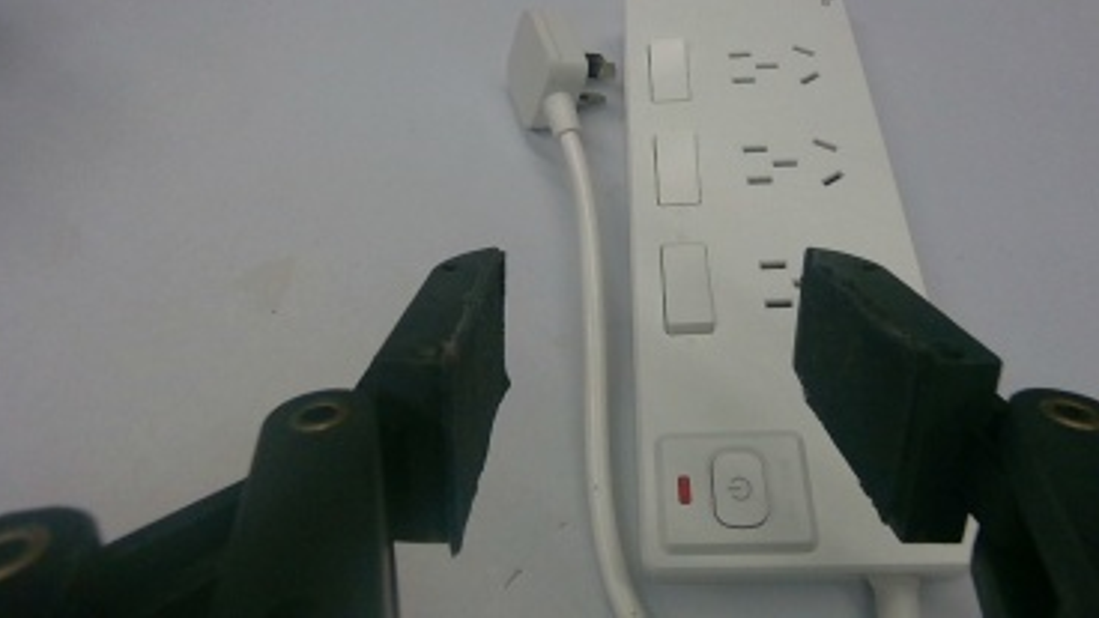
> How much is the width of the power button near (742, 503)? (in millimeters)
13 mm
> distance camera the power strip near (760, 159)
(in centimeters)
21.4 cm
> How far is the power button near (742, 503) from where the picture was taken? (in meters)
0.161 m
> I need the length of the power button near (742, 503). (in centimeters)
1.8 cm
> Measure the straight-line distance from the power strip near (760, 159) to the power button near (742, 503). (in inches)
4.3 in
